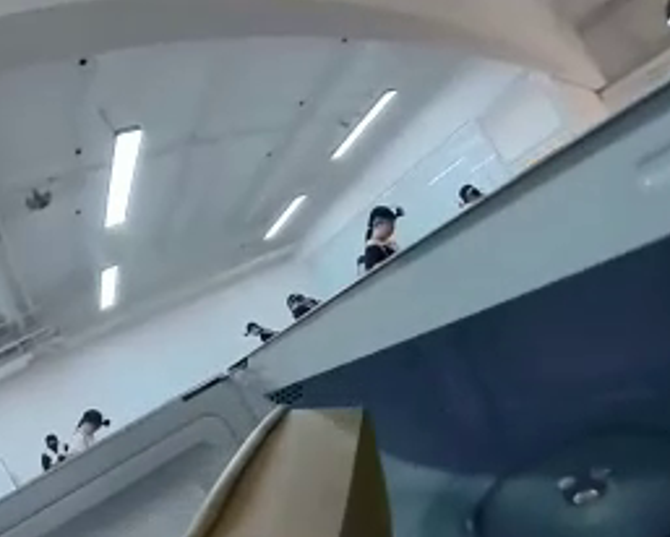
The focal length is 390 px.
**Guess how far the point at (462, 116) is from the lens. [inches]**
about 194.1 inches

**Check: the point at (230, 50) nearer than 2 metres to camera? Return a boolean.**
false

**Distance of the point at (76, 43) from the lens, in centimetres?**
about 103.0 centimetres

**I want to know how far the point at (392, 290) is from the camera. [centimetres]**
about 17.6 centimetres

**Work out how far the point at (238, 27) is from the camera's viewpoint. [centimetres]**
about 144.1 centimetres

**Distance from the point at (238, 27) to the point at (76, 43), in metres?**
about 0.607 metres

